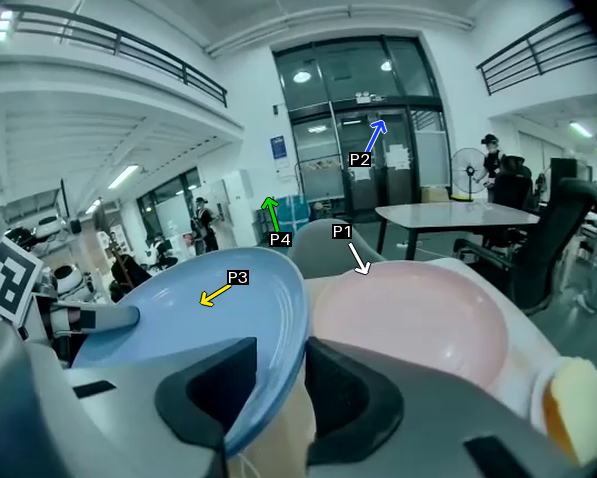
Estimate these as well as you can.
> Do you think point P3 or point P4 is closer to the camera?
point P3
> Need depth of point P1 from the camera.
0.28 meters
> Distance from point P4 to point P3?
3.60 meters
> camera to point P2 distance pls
3.03 meters
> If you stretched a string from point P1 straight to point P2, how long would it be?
4.05 meters
